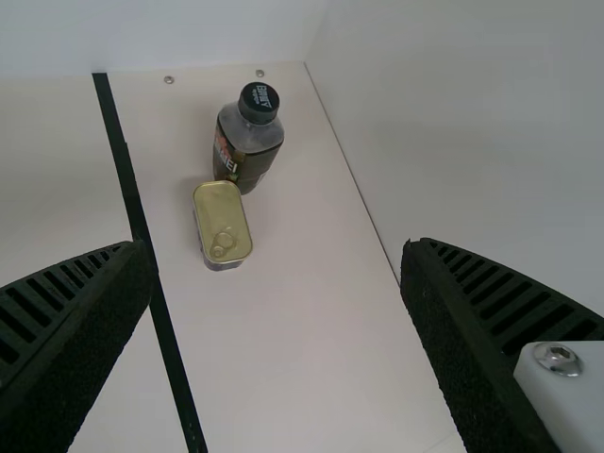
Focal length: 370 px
Give your best guess for how wide the black cap at (259, 99) is. Use cm.

3.7 cm.

Give me the width of the dark bottle at (248, 139), please. Use cm.

7.2 cm.

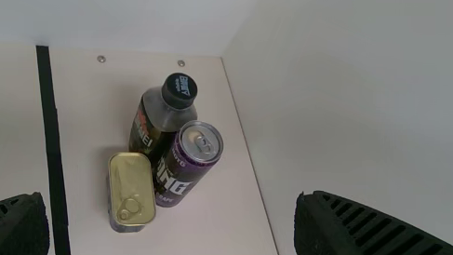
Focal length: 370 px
Give your best guess for how wide the can at (195, 149) is. Use cm.

5.1 cm.

